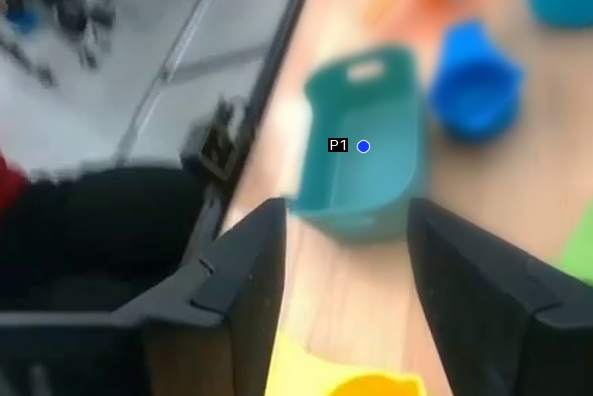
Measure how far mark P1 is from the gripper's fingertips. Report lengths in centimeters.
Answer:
30.2 centimeters
